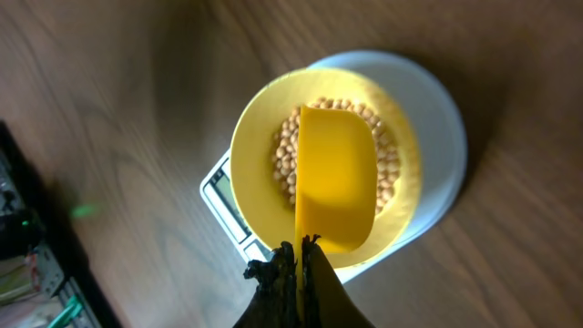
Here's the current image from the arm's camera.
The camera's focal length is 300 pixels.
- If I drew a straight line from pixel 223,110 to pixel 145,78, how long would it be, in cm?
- ~11.7 cm
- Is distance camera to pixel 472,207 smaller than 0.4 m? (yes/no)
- yes
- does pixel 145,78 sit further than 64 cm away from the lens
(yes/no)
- no
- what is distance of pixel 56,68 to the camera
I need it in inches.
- ~16.1 in
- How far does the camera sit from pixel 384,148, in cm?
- ~19.1 cm
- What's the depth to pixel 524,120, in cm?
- ~19.5 cm
